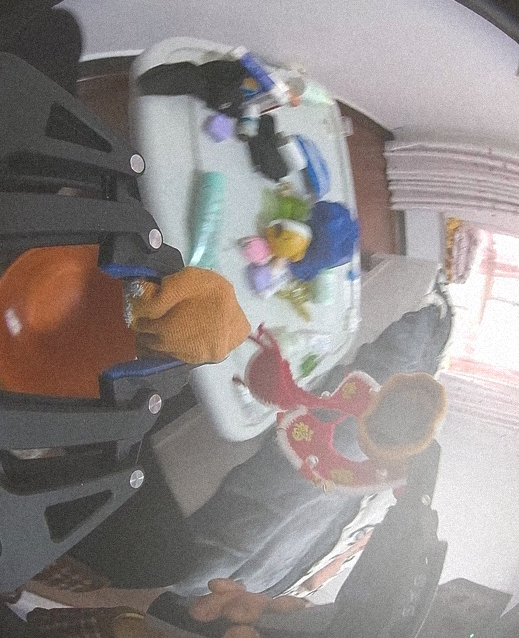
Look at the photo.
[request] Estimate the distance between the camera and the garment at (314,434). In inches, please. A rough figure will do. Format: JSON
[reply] {"estimate_in": 5}
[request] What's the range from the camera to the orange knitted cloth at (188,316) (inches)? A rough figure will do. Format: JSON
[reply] {"estimate_in": 4}
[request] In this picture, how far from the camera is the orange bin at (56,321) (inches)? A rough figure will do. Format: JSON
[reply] {"estimate_in": 15}
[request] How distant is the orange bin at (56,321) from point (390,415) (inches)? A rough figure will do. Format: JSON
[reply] {"estimate_in": 22}
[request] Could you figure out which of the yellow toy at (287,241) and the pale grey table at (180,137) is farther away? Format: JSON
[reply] {"estimate": "yellow toy"}
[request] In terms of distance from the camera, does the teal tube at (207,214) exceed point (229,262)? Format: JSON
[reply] {"estimate": false}
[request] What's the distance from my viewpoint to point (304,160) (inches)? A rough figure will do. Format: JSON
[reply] {"estimate_in": 13}
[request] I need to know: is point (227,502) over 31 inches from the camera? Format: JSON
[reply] {"estimate": false}
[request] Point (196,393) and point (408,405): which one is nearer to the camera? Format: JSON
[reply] {"estimate": "point (408,405)"}
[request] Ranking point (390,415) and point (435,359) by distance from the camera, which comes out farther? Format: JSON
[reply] {"estimate": "point (435,359)"}
